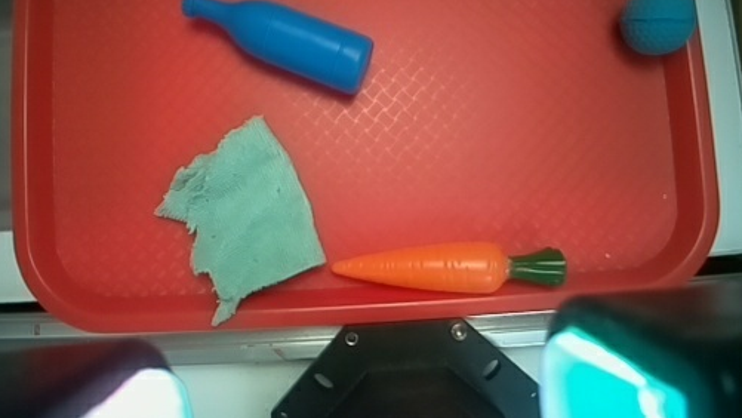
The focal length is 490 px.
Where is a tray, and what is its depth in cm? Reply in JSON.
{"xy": [514, 129], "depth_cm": 29.8}
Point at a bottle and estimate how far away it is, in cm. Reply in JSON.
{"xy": [283, 40], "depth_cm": 27.7}
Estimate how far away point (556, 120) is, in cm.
29.8
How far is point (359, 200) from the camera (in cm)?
29.4
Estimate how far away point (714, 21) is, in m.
0.30
